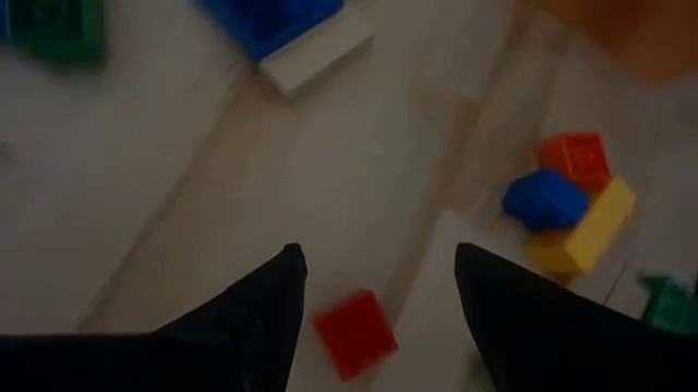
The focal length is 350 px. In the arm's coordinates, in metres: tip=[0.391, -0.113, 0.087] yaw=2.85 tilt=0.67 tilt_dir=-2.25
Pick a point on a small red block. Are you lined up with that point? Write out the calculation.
Small red block: pixel (357, 334)
Where the gripper would land if lowered straight down: (323, 275)
Gap right in the image: about 0.013 m
Gap up in the image: about -0.029 m
Image right, in the arm's axes = (cos(yaw), sin(yaw)) = (cos(2.85), sin(2.85)) = (-0.958, 0.287)
Image up, in the arm's axes = (-sin(yaw), cos(yaw)) = (-0.287, -0.958)
Move = gap right * image right + gap up * image up = 0.013 * (-0.958, 0.287) + (-0.029) * (-0.287, -0.958) = (-0.004, 0.032) m
Target = tip + move = (0.391, -0.113) + (-0.004, 0.032) = (0.387, -0.081) m
Length of the move = sqrt((-0.004)^2 + 0.032^2) = 0.032 m
Lined up (within 0.02 m)? 0.032 >= 0.02, so no
